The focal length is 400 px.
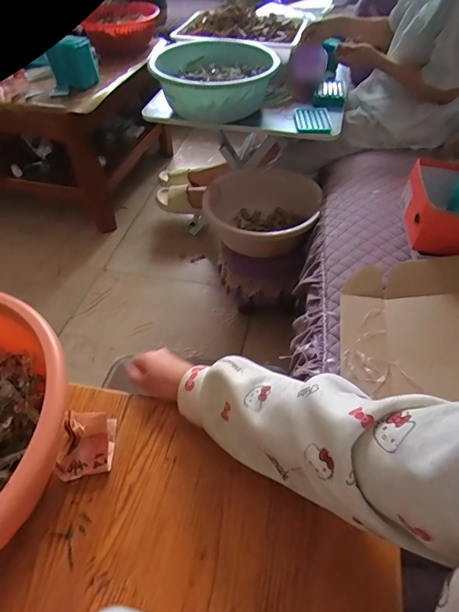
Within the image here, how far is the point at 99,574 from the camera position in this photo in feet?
1.343

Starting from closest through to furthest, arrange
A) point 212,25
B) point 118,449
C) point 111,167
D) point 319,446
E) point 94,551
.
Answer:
point 319,446 < point 94,551 < point 118,449 < point 212,25 < point 111,167

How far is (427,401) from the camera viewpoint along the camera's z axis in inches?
12.56

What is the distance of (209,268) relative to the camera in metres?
1.515

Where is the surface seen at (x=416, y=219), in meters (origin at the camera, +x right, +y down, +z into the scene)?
(0.366, -0.169, 0.773)

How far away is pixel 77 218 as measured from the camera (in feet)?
5.371

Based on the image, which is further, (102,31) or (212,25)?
(102,31)

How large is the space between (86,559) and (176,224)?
135.7cm

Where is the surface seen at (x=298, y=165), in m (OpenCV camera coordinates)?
(0.236, -0.483, 1.357)

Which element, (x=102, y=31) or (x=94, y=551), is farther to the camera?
(x=102, y=31)

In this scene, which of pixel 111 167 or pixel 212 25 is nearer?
pixel 212 25

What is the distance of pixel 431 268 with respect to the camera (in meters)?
0.729

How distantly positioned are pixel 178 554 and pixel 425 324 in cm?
53.7

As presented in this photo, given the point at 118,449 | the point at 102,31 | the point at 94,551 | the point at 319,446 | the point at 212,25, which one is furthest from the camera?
the point at 102,31

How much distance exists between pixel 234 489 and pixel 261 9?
8.254 ft

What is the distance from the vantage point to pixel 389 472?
27.4 cm

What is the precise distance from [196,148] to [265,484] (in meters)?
1.913

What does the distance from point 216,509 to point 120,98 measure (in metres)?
1.844

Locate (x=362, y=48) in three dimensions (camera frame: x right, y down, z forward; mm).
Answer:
(355, -687, 1054)

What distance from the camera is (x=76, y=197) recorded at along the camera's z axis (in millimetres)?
1564

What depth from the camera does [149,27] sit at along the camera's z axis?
5.457 ft

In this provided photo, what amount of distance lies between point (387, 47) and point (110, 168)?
1.203 m

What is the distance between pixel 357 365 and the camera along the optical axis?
65.0cm
